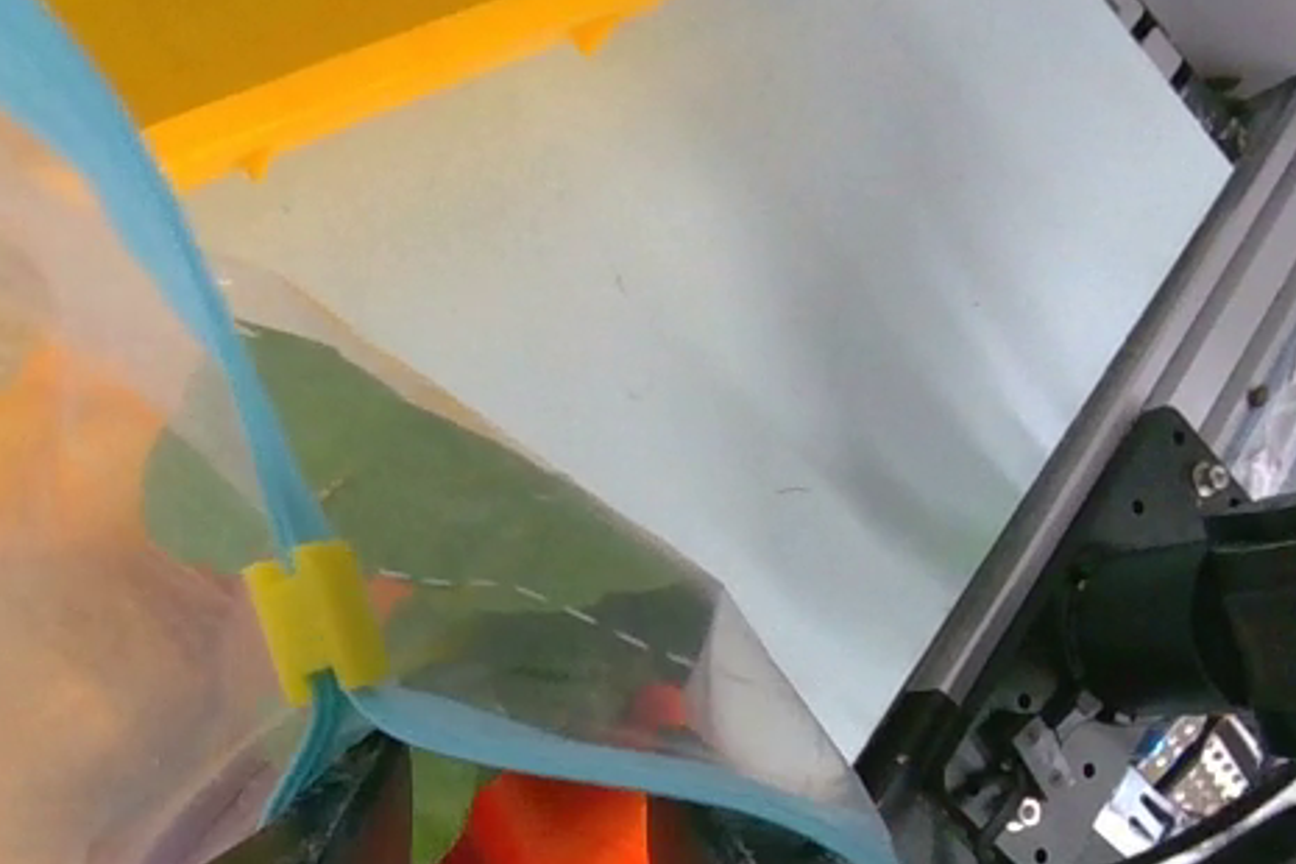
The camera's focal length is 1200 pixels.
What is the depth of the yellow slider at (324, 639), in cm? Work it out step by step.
True size ≈ 1.5 cm
Opposite edges: (294, 553), (341, 687)
Size in the image = √((341 − 294)² + (687 − 553)²) = 142 px
Depth = focal length × true size / size in the image = 1200 × 1.5 / 142 = 12.7 cm
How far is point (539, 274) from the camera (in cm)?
39.3
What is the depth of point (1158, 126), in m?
0.514
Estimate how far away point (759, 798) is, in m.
0.112
